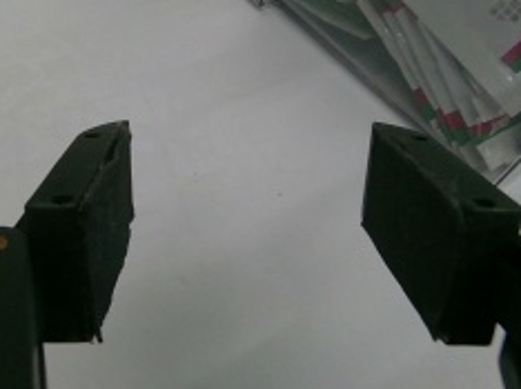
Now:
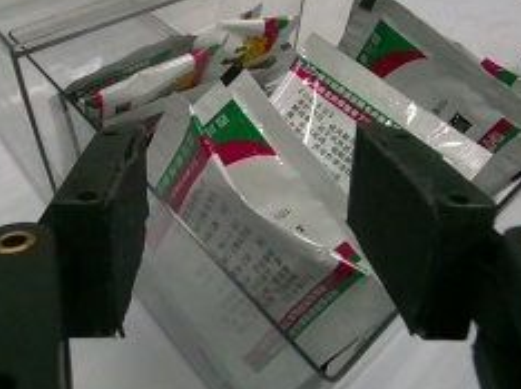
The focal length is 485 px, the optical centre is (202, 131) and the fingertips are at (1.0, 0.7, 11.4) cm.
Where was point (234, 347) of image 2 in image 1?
[495, 46]
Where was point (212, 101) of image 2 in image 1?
out of view
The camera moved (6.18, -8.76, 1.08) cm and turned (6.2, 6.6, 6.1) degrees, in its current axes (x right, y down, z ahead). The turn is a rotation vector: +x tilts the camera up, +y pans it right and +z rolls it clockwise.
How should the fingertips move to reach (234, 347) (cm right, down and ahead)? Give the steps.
Same point in image 1: (495, 46)
Lens distortion: small
With the camera's turn undone = (495, 46) rotated by (-6.2, -6.6, -6.1) degrees = (413, 77)
Shift in y = 77 - 347 = -270 px
Pixels from centre = 77 - 131 = -54 px
Depth = (focal length · move down - pixels from centre · move ahead) / shift = (485 · (-8.76) - (-54) · 1.08) / (-270) = (-4248.6 - (-58.32)) / (-270) = -4190.28 / (-270) = 15.5 cm
Right of the camera = (x - centre x) · depth / focal length = (234 - 202) · 15.5 / 485 = 1.0 cm
Down from the camera = (y - centre y) · depth / focal length = (347 - 131) · 15.5 / 485 = 6.9 cm
Offset = (right, down, depth) - fingertips = (1.0, 6.9, 15.5) - (1.0, 0.7, 11.4) = (0.0, 6.2, 4.1) cm
Would the fingertips close on that exact spot? no
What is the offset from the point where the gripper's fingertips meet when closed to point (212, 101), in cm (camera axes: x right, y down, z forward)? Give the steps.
Same point in image 1: out of view, so can't triangulate
Depth by eye ≈ 16.4 cm
Right of the camera = (x - centre x) · depth / focal length = (212 - 202) · 16.4 / 485 = 0.3 cm
Down from the camera = (y - centre y) · depth / focal length = (101 - 131) · 16.4 / 485 = -1.0 cm
Offset = (right, down, depth) - fingertips = (0.3, -1.0, 16.4) - (1.0, 0.7, 11.4) = (-0.7, -1.7, 5.0) cm
Would the fingertips close on that exact spot? no
